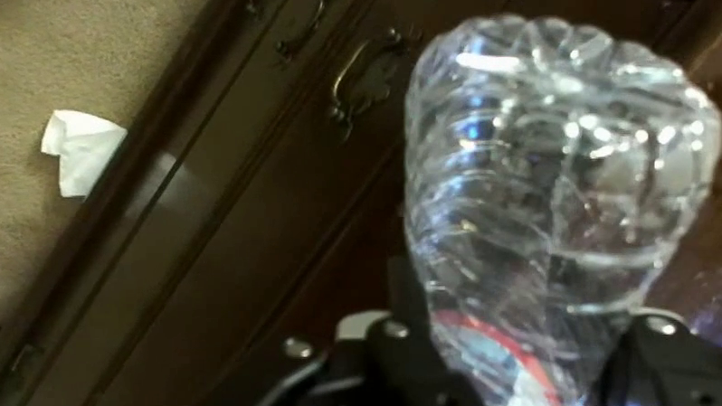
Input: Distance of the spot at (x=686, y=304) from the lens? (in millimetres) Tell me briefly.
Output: The spot at (x=686, y=304) sits 278 millimetres from the camera.
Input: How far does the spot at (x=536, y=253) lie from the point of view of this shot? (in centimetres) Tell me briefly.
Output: The camera sees the spot at (x=536, y=253) at a depth of 13.6 centimetres.
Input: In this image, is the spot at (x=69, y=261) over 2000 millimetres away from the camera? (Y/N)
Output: N
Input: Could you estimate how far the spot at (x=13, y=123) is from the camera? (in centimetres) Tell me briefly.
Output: In this image, the depth of the spot at (x=13, y=123) is roughly 92.0 centimetres.
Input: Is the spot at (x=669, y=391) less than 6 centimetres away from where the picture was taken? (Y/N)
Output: N
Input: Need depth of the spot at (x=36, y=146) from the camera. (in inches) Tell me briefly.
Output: Measured from the camera, the spot at (x=36, y=146) is 37.1 inches away.
